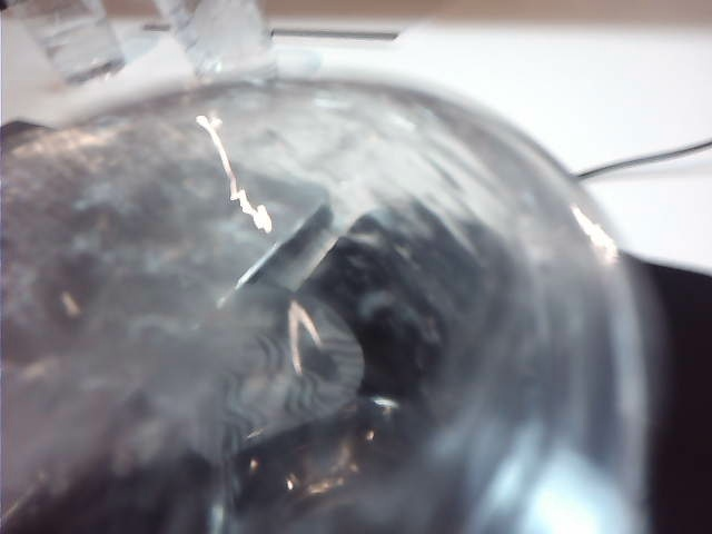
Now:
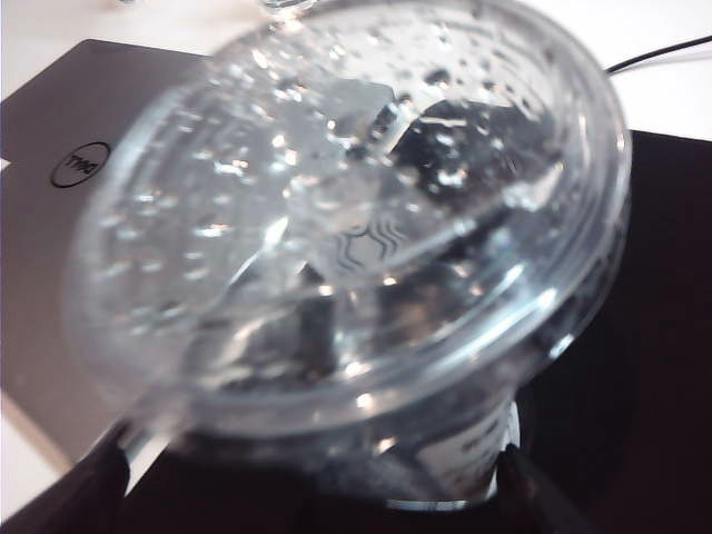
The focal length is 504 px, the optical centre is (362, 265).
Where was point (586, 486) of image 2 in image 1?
out of view
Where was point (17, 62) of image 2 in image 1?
out of view
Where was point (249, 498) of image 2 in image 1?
out of view
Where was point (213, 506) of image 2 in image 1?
out of view
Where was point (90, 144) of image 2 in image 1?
out of view
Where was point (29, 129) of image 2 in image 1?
out of view
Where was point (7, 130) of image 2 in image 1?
out of view
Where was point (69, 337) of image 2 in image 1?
out of view
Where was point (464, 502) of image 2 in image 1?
out of view
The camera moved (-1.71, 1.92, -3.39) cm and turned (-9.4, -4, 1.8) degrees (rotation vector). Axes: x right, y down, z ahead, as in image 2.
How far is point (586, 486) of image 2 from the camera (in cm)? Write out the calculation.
In image 1: out of view, so can't triangulate
Depth ≈ 15.0 cm
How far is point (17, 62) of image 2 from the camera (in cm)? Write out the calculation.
In image 1: out of view, so can't triangulate
Depth ≈ 51.2 cm
